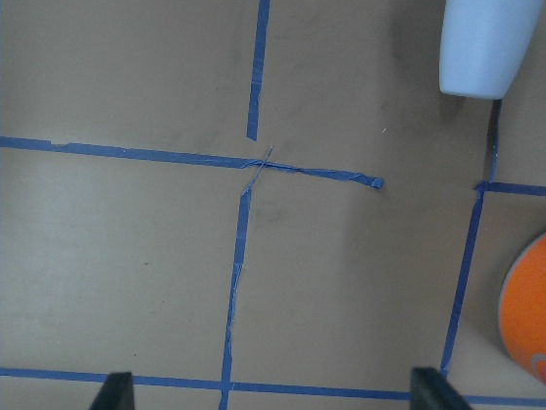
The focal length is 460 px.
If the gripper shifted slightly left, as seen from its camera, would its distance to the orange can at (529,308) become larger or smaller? larger
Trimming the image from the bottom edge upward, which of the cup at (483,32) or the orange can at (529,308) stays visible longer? the cup
